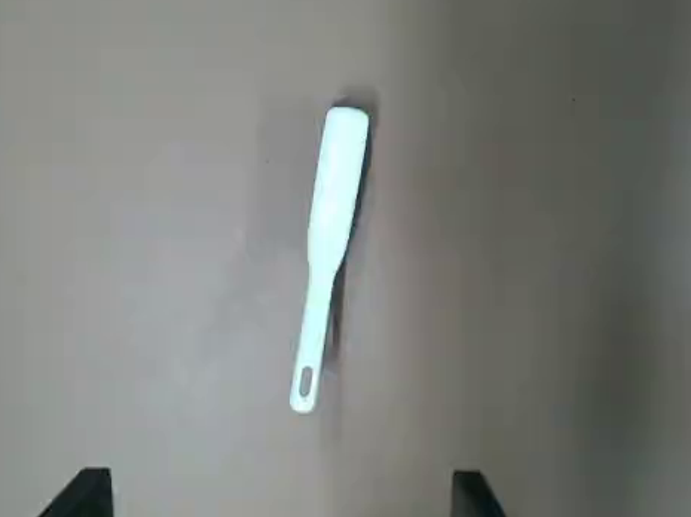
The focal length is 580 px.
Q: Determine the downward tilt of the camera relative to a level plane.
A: 82 deg
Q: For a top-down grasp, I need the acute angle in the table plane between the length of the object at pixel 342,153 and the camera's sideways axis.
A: 80 deg
